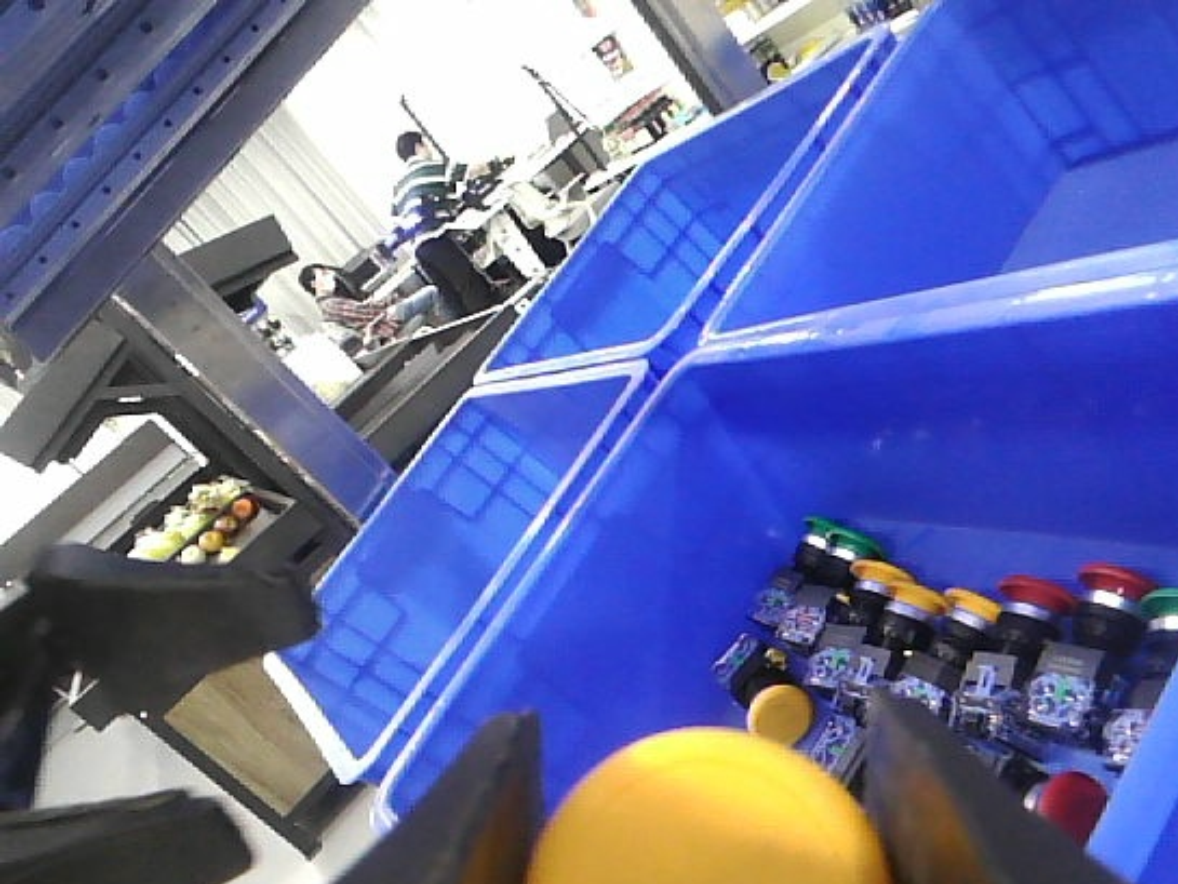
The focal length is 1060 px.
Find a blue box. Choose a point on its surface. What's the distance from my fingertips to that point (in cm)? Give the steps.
Where the fingertips would meet: at (712, 786), depth ≈ 11.7 cm
Blue box: at (506, 463), depth ≈ 106.1 cm
Ahead = object depth - fingertip depth = 106.1 - 11.7 = 94.4 cm
Right of the fingertips ≈ -18.1 cm
Down from the fingertips ≈ -6.2 cm
Straight-line distance = √(ahead² + right² + down²) = √(94.4² + (-18.1)² + (-6.2)²) = 96.3 cm
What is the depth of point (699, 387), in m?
0.649
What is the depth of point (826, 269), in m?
0.698
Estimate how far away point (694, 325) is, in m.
0.717
